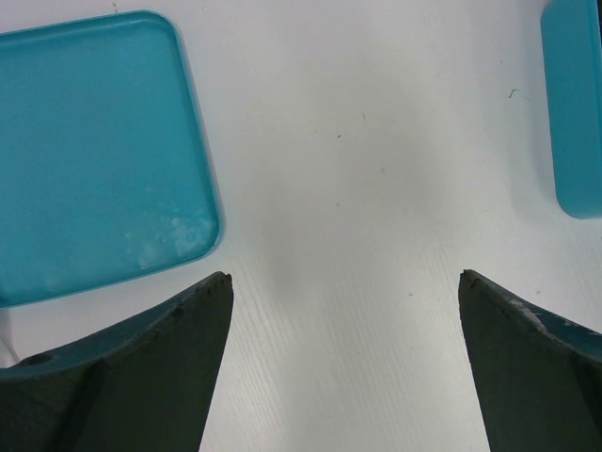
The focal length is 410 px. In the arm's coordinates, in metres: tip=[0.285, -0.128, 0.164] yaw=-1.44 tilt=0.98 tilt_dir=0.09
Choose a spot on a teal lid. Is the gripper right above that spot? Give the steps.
Teal lid: at (67, 159)
Spot straight below the gripper: (331, 271)
Error right in the picture ≈ -0.191 m
Error up in the picture ≈ 0.082 m
Picture right, in the arm's axes = (cos(yaw), sin(yaw)) = (cos(-1.44), sin(-1.44)) = (0.130, -0.991)
Picture up, in the arm's axes = (-sin(yaw), cos(yaw)) = (0.991, 0.130)
Move = error right × picture right + error up × picture up = -0.191 × (0.130, -0.991) + 0.082 × (0.991, 0.130) = (0.056, 0.200) m
Goal = tip + move = (0.285, -0.128) + (0.056, 0.200) = (0.341, 0.072) m
Length of the move = √(0.056² + 0.200²) = 0.208 m
Lined up (within 0.02 m)? 0.208 ≥ 0.02, so no
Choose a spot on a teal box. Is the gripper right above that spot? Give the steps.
Teal box: at (570, 113)
Spot straight below the gripper: (331, 271)
Error right in the picture ≈ 0.176 m
Error up in the picture ≈ 0.115 m
Picture right, in the arm's axes = (cos(yaw), sin(yaw)) = (cos(-1.44), sin(-1.44)) = (0.130, -0.991)
Picture up, in the arm's axes = (-sin(yaw), cos(yaw)) = (0.991, 0.130)
Move = error right × picture right + error up × picture up = 0.176 × (0.130, -0.991) + 0.115 × (0.991, 0.130) = (0.137, -0.159) m
Goal = tip + move = (0.285, -0.128) + (0.137, -0.159) = (0.422, -0.287) m
Length of the move = √(0.137² + (-0.159)²) = 0.210 m
Lined up (within 0.02 m)? 0.210 ≥ 0.02, so no
